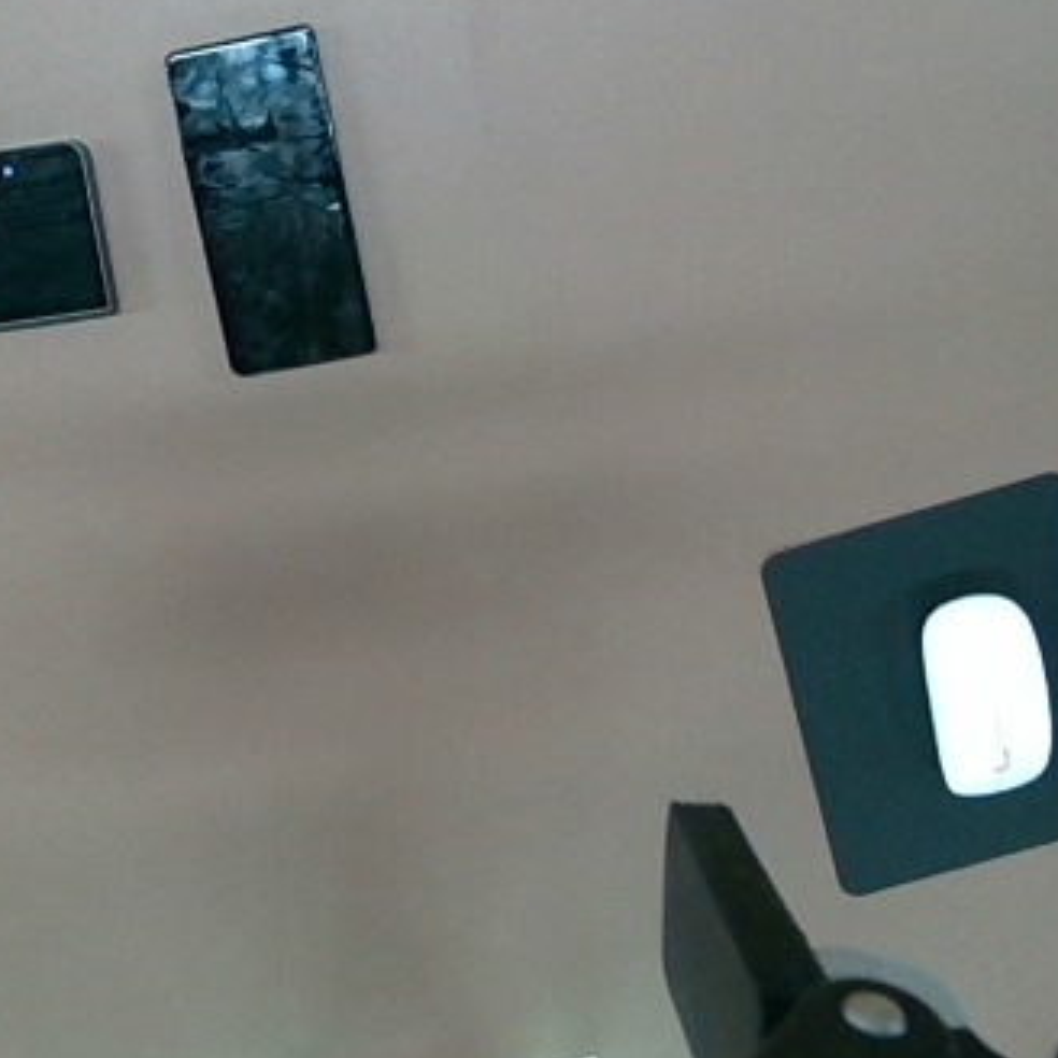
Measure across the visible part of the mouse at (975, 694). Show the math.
True span ≈ 5.8 cm
Edge pixels: (931, 702), (1046, 684)
Apparent span = sqrt((1046 - 931)^2 + (702 - 684)^2) = 116 px
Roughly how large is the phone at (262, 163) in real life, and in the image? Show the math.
True span ≈ 15.6 cm
Edge pixels: (238, 41), (304, 367)
Apparent span = sqrt((304 - 238)^2 + (367 - 41)^2) = 333 px
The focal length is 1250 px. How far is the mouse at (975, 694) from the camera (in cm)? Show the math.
Depth = focal length * true span / apparent span = 1250 * 5.8 / 116 = 62.5 cm
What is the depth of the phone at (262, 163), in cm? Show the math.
Depth = focal length * true span / apparent span = 1250 * 15.6 / 333 = 58.6 cm
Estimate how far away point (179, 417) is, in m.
0.621
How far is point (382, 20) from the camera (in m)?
0.582
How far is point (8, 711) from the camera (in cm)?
65.1
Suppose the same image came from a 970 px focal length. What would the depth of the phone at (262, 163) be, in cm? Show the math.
Depth = focal length * true span / apparent span = 970 * 15.6 / 333 = 45.4 cm
